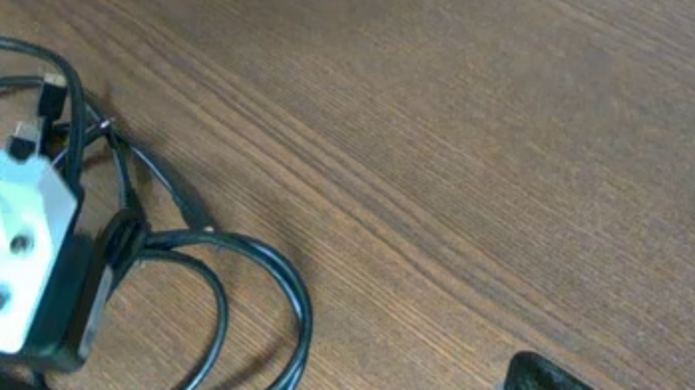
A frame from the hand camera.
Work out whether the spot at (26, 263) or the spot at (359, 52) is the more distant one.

The spot at (359, 52).

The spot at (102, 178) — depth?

Approximately 362 mm.

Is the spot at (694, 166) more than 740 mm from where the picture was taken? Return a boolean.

False

